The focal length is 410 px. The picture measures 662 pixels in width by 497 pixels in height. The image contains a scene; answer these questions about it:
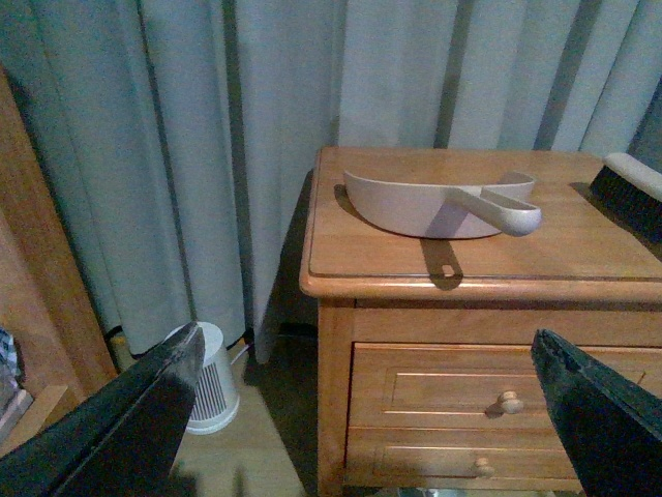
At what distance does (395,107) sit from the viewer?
2.272 ft

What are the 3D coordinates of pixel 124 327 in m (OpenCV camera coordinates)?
(-0.441, 0.157, 0.878)

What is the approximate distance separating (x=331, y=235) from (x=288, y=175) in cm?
34.9

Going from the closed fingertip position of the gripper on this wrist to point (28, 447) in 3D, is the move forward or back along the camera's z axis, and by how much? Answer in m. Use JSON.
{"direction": "back", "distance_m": 0.039}

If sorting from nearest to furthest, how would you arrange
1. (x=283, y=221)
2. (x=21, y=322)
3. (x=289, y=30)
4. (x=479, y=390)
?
(x=21, y=322) < (x=479, y=390) < (x=289, y=30) < (x=283, y=221)

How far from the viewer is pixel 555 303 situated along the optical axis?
0.41 meters

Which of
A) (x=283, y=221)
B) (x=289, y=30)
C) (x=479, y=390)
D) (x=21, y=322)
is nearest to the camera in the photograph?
(x=21, y=322)

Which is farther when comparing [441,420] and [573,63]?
[573,63]

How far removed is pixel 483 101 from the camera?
672 mm

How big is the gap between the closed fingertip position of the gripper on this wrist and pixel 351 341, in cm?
34.9

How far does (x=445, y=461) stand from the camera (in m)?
0.56

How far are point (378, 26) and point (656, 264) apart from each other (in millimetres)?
491

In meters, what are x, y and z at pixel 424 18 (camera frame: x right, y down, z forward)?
(0.142, -0.357, 0.619)

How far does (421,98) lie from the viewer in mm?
687

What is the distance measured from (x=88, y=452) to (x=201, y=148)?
701 millimetres

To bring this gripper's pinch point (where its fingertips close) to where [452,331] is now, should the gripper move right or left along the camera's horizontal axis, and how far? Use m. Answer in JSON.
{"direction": "right", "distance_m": 0.120}

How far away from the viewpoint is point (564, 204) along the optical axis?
0.54 meters

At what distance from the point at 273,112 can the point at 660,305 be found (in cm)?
56.1

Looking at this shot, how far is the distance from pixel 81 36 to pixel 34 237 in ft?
1.36

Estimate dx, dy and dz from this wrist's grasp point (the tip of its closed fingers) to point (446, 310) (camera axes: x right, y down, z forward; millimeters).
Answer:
(109, 35, 317)

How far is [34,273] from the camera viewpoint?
365mm

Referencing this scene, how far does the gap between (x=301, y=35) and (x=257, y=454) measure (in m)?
0.73

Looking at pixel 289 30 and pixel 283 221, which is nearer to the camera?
pixel 289 30

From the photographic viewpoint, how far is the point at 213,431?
80.7 cm

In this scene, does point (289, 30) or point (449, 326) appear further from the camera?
point (289, 30)

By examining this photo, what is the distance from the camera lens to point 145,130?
73.5cm

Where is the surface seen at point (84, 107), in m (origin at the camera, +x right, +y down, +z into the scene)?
(-0.398, -0.237, 0.661)
